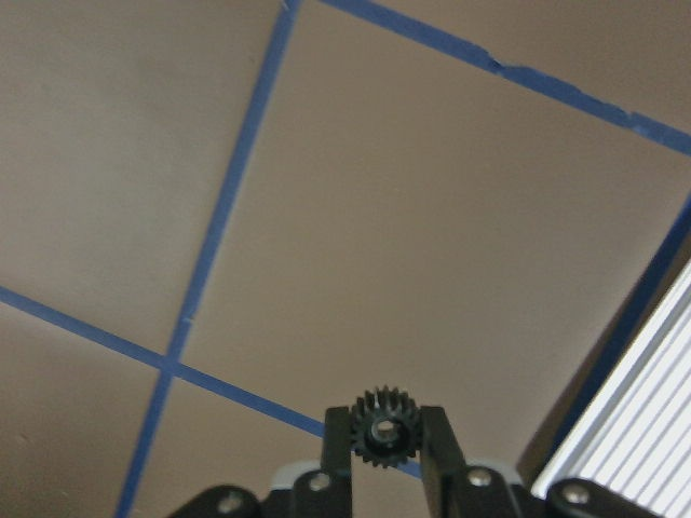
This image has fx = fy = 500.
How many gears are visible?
There is one gear visible.
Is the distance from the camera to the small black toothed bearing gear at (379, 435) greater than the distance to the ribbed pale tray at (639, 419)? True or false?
false
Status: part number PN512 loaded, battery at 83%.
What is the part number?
The part number is PN512.
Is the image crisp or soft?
The image looks rather soft and slightly blurry.
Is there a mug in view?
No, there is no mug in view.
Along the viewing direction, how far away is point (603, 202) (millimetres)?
275 millimeters
